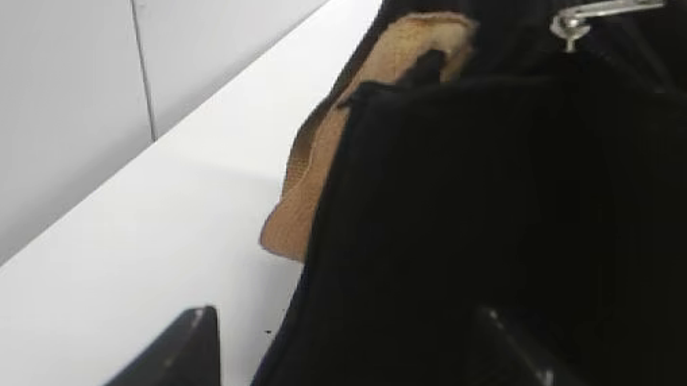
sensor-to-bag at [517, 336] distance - 11 cm
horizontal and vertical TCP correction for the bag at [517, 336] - 3 cm right, 1 cm up
